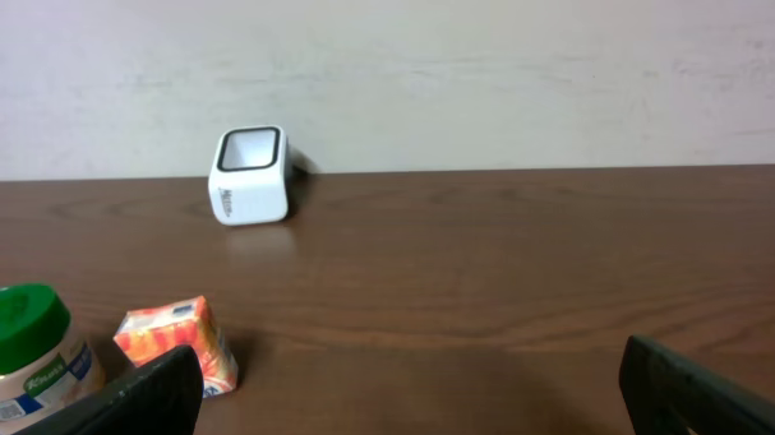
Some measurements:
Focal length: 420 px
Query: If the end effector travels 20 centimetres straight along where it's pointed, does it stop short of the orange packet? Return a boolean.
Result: False
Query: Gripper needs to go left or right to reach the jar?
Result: Left.
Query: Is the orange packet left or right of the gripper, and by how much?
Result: Left by 15.3 centimetres.
